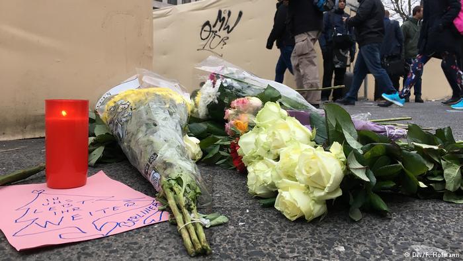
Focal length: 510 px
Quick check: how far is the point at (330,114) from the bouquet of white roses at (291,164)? 144 millimetres
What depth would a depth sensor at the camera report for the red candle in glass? 988 millimetres
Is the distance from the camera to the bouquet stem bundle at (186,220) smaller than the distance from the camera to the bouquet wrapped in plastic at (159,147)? yes
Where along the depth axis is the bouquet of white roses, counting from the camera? 875 millimetres
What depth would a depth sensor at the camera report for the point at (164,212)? 892 millimetres
